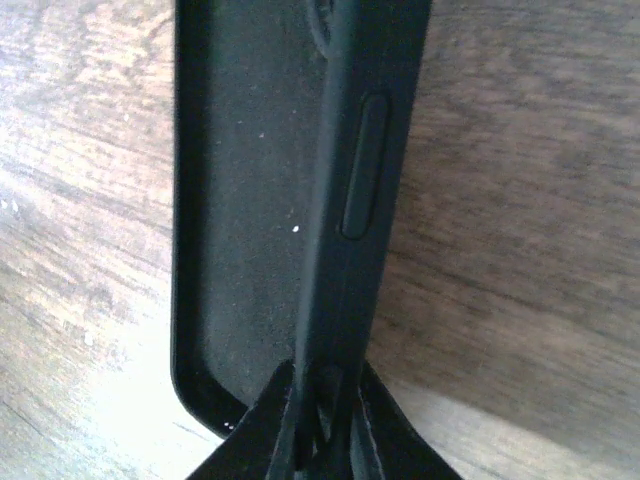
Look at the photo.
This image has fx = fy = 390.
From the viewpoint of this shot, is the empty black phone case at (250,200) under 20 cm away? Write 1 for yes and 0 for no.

1

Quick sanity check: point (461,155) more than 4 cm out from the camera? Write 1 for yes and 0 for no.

1

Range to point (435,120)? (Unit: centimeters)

8.4 cm or so.

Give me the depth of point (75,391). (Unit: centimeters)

17.3 cm from the camera.

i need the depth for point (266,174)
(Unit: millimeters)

103 mm.

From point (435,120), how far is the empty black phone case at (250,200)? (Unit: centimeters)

About 5.2 cm apart.

